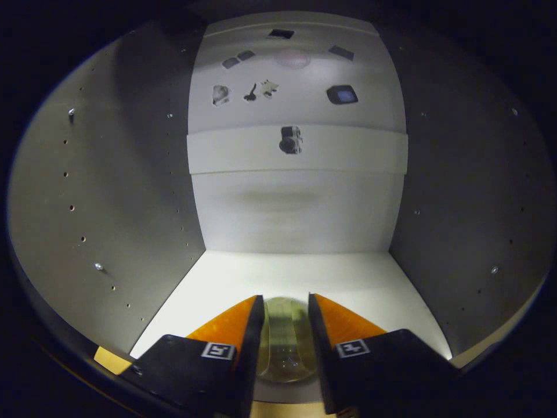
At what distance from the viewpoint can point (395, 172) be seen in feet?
0.800

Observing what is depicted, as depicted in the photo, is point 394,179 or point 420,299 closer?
point 420,299

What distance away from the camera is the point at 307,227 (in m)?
0.300

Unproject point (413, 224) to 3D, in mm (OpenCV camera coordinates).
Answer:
(194, 24, 222)

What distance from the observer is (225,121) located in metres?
0.248

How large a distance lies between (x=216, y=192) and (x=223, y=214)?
0.044 meters

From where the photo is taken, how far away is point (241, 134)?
254 mm

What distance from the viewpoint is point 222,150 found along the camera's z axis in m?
0.266

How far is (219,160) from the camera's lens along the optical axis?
0.893 feet

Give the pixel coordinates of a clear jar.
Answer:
[284,342]

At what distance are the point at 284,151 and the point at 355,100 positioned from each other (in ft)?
0.454

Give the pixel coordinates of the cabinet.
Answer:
(101,191)

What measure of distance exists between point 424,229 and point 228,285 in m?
0.284

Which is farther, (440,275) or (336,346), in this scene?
(440,275)

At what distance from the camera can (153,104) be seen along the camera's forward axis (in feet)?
0.552

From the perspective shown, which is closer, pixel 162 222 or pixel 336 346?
pixel 336 346

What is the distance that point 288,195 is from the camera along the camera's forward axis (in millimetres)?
282

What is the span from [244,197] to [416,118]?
292mm

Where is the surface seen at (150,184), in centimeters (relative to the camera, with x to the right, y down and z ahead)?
(-15.8, -3.6, 19.6)
